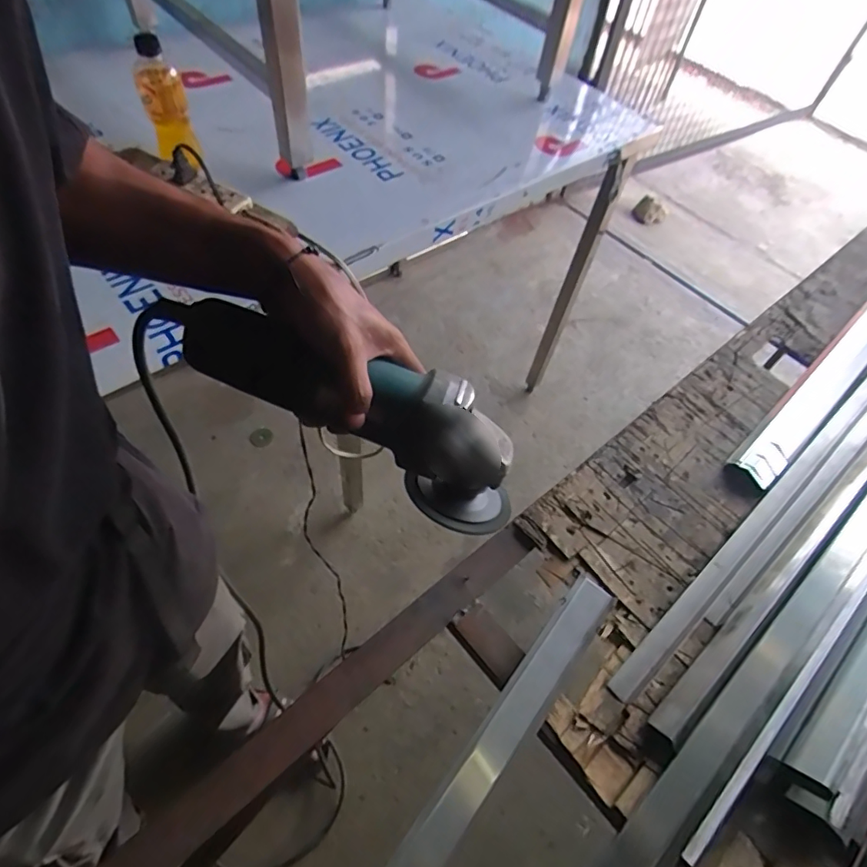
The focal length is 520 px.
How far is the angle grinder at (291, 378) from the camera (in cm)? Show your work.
Edges: (188, 306), (510, 510)
Physical size ≈ 29.4 cm
Size in pixels = sqrt((510 - 188)^2 + (510 - 306)^2) = 381 px
Distance = focal length * physical size / size in pixels = 520 * 29.4 / 381 = 40.1 cm
